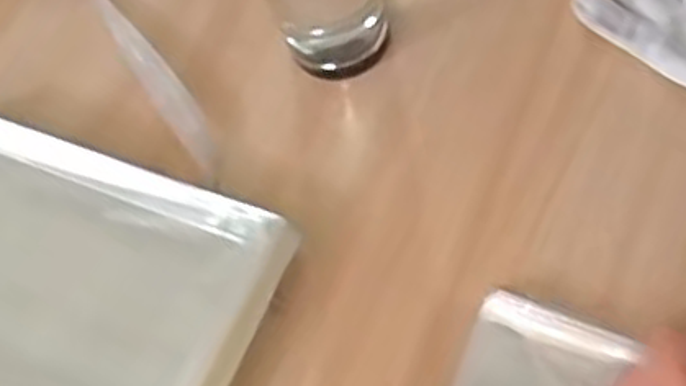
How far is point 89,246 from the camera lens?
0.598 m

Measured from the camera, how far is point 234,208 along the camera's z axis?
22.80 inches

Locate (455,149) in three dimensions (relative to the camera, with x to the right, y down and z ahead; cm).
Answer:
(6.8, -2.6, 59.0)

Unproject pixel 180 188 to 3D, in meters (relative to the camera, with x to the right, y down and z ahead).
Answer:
(-0.091, -0.004, 0.590)

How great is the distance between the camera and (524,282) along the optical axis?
553 millimetres

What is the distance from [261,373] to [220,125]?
0.155 metres

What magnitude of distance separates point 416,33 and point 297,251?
159mm

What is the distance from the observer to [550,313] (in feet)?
1.732

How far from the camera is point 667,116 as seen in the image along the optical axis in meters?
0.571

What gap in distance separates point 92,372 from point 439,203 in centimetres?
21.2

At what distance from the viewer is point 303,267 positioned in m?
0.582

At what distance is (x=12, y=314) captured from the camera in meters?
0.603

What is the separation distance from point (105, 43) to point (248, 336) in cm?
22.3

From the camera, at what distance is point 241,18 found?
65.3cm

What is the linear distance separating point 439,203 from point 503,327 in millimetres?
89

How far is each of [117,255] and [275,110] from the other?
124 mm

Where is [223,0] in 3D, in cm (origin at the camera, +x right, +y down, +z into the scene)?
(-7.8, -12.8, 66.2)

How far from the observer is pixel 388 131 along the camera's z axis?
599 mm
